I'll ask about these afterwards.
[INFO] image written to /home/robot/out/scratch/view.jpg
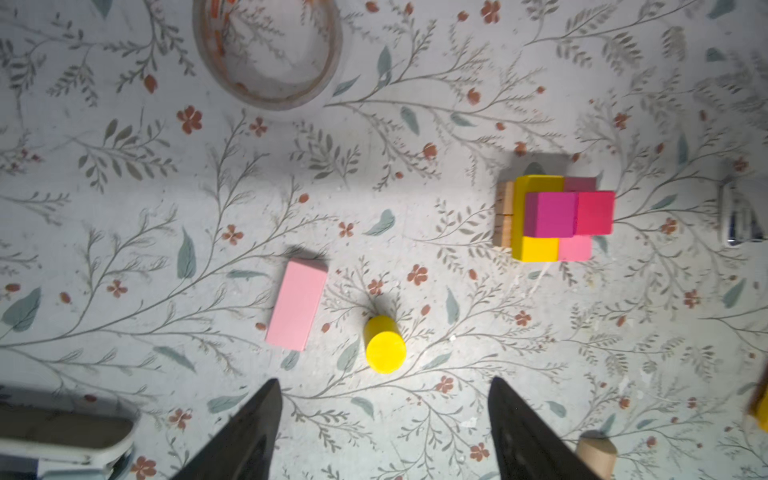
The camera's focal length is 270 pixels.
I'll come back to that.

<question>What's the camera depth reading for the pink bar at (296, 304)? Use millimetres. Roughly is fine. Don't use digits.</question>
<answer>one hundred ninety-eight millimetres</answer>
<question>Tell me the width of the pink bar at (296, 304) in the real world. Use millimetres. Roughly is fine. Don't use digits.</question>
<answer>thirty millimetres</answer>
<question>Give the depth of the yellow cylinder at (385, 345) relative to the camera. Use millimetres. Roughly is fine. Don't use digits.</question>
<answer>one hundred ninety-five millimetres</answer>
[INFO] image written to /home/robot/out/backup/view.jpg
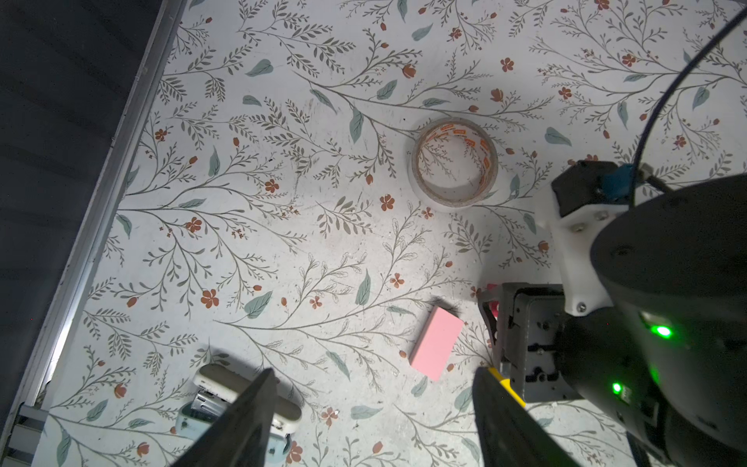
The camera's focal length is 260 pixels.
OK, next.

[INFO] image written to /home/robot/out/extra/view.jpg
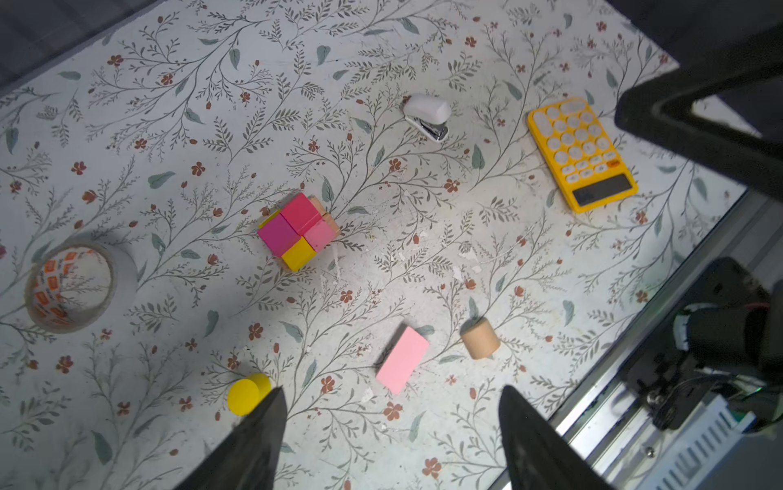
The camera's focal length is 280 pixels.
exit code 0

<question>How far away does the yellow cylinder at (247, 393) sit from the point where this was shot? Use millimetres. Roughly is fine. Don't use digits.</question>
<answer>two hundred sixty-three millimetres</answer>
